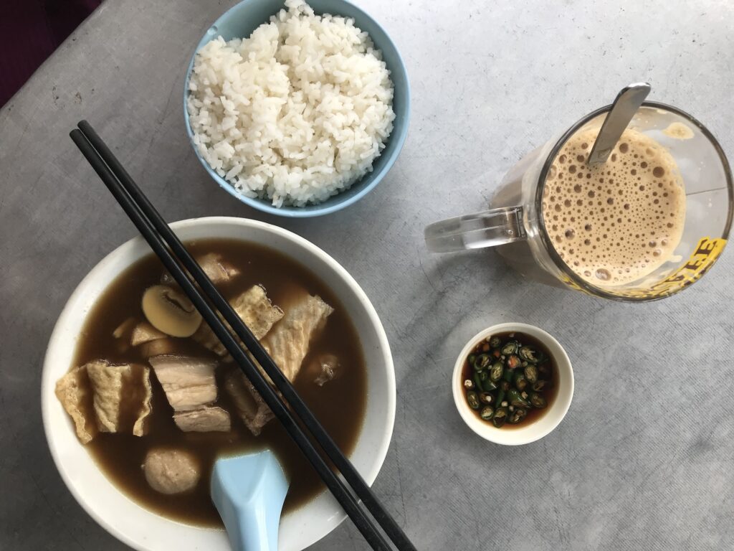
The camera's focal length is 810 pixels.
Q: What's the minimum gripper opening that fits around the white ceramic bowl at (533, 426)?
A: 66 mm.
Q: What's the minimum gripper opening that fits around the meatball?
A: 29 mm.
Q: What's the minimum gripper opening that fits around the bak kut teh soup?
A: 148 mm.
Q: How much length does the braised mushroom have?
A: 32 mm.
